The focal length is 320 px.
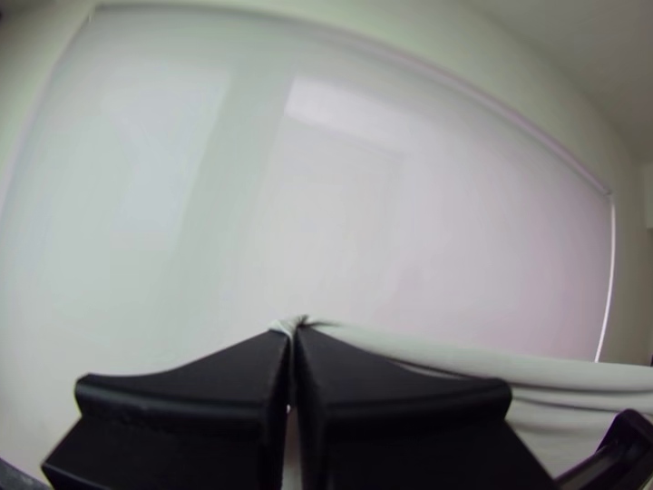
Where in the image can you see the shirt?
(440, 357)

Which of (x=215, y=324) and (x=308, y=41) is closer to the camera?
(x=215, y=324)

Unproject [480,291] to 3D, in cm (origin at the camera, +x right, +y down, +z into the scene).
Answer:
(32.4, 9.5, 59.6)

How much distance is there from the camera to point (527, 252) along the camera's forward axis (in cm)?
63.8

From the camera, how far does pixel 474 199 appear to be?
0.608 meters

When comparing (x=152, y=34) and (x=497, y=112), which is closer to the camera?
(x=152, y=34)

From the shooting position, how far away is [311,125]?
0.545 m

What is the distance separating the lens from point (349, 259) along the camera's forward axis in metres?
0.539

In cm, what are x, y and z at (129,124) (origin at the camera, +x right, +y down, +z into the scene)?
(-36.5, -23.2, 47.4)

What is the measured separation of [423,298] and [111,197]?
0.602 meters

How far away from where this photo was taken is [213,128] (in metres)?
0.508

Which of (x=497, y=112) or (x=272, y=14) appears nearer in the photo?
(x=272, y=14)

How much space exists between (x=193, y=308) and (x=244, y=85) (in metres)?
0.418

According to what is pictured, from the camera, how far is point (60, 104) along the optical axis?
1.450 ft

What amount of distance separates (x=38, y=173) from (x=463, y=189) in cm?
88.8

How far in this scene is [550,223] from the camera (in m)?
0.666

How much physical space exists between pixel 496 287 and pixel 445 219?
197 mm

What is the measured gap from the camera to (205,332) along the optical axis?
478 mm
